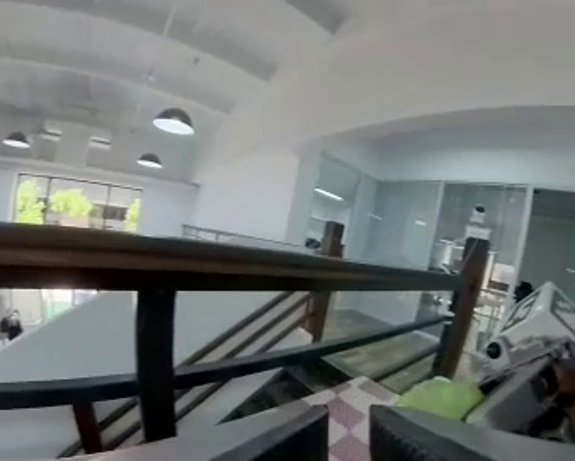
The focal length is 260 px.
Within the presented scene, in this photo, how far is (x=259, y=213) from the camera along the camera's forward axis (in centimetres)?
439.7

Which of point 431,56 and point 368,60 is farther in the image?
point 368,60

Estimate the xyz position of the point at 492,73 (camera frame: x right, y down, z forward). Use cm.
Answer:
(142.5, -128.7, 146.8)

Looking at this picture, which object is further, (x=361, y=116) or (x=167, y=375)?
(x=361, y=116)

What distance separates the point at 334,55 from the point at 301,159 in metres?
1.46

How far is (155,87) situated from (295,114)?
3.32 m

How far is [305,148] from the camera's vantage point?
357.8 cm

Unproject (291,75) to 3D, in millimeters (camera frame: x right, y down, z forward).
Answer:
(-21, -2426, 3937)

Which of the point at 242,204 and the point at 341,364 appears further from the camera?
the point at 242,204

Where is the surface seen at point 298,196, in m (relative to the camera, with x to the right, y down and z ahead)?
(0.153, -0.496, 3.815)

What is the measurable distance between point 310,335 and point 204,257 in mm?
2470

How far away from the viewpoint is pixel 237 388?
2.03 metres

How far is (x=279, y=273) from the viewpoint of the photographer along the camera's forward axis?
0.50 meters

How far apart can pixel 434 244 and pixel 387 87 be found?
8.550 feet

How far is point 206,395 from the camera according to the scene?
1853 millimetres

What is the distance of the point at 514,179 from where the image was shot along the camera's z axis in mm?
2654

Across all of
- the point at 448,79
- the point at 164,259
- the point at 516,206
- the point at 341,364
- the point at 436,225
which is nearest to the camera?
the point at 164,259

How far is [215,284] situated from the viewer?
0.44 meters

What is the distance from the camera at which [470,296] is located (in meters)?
1.40

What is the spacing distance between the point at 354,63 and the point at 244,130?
2743mm

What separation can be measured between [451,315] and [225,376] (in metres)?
1.30

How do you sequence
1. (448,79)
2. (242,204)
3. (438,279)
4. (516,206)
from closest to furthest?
(438,279) < (448,79) < (516,206) < (242,204)

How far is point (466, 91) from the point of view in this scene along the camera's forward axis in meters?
1.63
